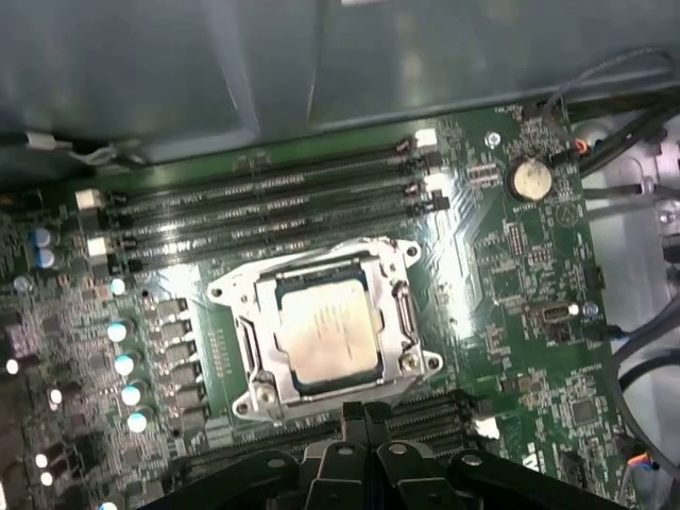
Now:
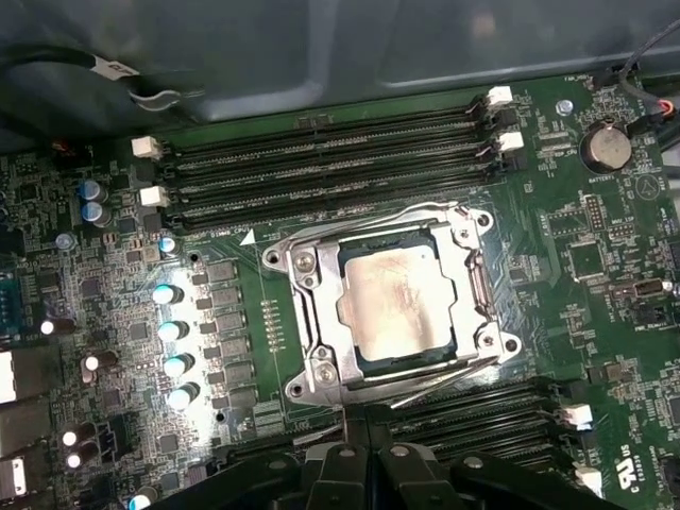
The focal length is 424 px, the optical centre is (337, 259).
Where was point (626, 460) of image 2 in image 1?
[531, 455]
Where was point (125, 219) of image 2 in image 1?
[78, 260]
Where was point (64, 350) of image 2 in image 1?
[31, 380]
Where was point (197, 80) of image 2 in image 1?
[132, 137]
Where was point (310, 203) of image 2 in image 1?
[251, 240]
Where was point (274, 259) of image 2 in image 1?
[218, 294]
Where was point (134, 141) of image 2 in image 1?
[77, 195]
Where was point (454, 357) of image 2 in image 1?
[381, 377]
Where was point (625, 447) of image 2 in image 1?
[531, 445]
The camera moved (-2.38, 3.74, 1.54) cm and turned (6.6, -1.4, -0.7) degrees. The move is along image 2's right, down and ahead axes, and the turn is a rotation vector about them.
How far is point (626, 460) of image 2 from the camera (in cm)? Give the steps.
In image 1: (531, 455)
Lens distortion: small
With the camera's turn undone = (531, 455) rotated by (-6.6, 1.4, 0.7) degrees = (554, 523)
Shift in x = 554 - 626 = -72 px
Pixels from centre = 554 - 337 = 217 px
Depth = (focal length * move right - pixels from centre * move ahead) / shift = (424 * (-2.38) - 217 * 1.54) / (-72) = (-1009.12 - 334.18) / (-72) = -1343.3 / (-72) = 18.7 cm
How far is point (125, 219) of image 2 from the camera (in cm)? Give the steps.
In image 1: (78, 260)
Lens distortion: small
With the camera's turn undone = (78, 260) rotated by (-6.6, 1.4, 0.7) degrees = (90, 306)
Shift in y = 306 - 219 = 87 px
Pixels from centre = 306 - 259 = 47 px
Depth = (focal length * move down - pixels from centre * move ahead) / shift = (424 * 3.74 - 47 * 1.54) / 87 = (1585.76 - 72.38) / 87 = 1513.38 / 87 = 17.4 cm
